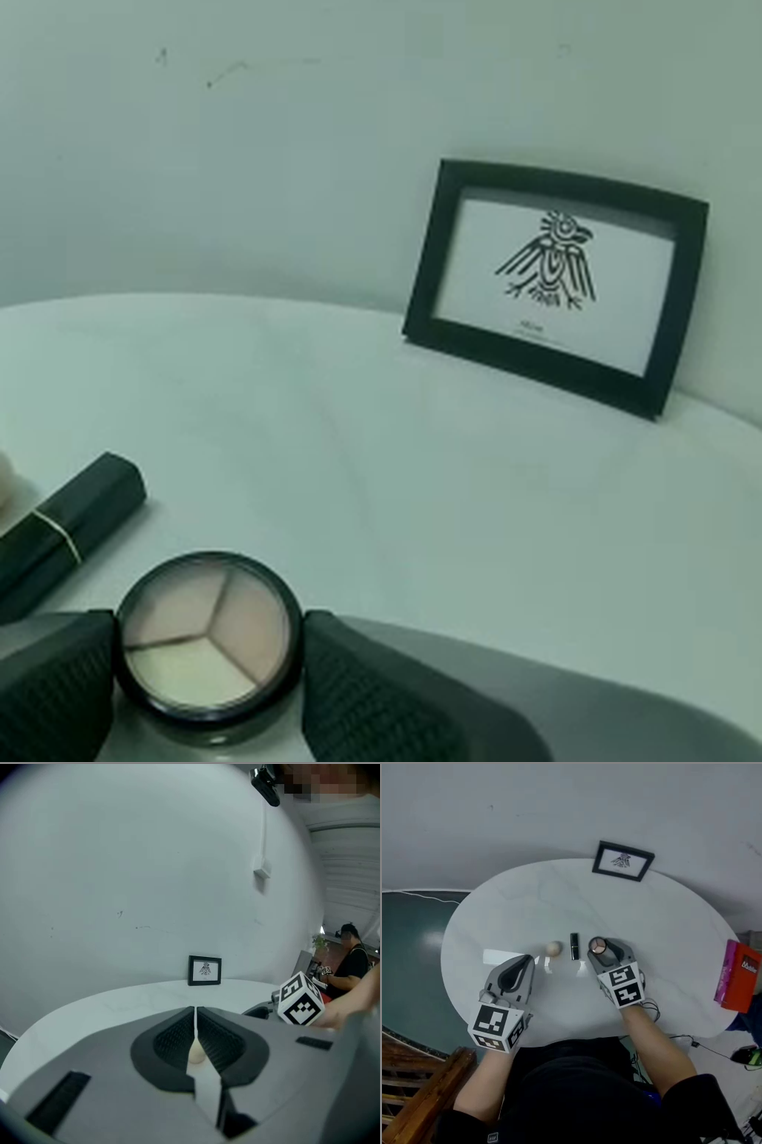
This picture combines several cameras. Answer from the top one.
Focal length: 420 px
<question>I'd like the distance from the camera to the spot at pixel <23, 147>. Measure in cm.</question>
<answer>roughly 42.9 centimetres</answer>
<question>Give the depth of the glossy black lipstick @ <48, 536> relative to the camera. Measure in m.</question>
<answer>roughly 0.093 metres</answer>
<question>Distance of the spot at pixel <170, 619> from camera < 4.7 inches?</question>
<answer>yes</answer>
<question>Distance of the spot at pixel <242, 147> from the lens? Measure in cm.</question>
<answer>roughly 31.6 centimetres</answer>
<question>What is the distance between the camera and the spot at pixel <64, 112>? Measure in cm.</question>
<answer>roughly 37.0 centimetres</answer>
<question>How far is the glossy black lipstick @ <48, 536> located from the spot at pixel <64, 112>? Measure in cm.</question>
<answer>roughly 55.0 centimetres</answer>
